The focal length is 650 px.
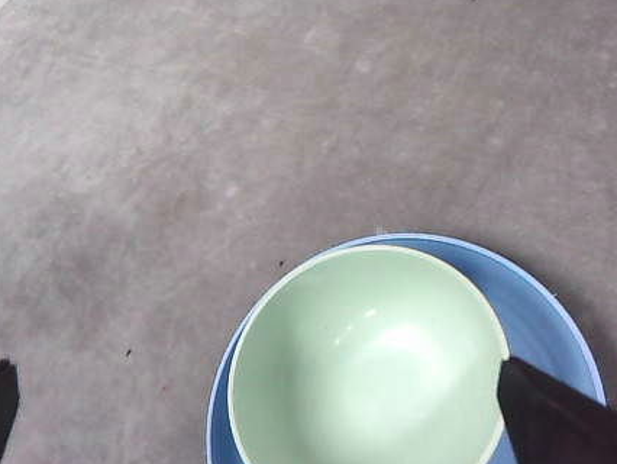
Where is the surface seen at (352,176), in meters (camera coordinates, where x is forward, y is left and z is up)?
(0.448, -0.030, 0.038)

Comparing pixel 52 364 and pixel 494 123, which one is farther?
pixel 52 364

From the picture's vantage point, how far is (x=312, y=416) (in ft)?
1.19

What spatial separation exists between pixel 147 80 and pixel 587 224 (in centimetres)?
39.7

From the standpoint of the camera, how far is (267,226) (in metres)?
0.45

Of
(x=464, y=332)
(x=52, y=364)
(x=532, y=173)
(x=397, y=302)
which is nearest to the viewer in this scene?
(x=464, y=332)

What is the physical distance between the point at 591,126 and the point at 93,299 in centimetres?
35.5

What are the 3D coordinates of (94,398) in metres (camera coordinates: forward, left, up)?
(0.433, 0.144, -0.112)

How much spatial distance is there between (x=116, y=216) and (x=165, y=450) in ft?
0.65

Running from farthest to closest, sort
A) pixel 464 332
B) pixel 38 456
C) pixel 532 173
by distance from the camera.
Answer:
pixel 38 456 → pixel 532 173 → pixel 464 332

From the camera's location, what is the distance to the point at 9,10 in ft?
2.52

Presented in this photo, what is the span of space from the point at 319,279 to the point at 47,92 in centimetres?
43.0

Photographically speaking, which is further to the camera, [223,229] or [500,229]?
[223,229]

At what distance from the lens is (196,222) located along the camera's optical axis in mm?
480

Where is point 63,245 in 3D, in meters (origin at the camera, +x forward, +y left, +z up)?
(0.522, 0.201, -0.011)

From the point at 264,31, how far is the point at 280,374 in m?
0.33

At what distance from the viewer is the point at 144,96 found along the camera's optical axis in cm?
58.2

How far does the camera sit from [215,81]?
0.56m

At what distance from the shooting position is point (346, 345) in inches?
14.94

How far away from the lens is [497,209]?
0.40m

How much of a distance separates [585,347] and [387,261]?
10.0cm

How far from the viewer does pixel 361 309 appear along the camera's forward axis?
37.5cm

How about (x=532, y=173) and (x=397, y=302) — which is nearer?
(x=397, y=302)
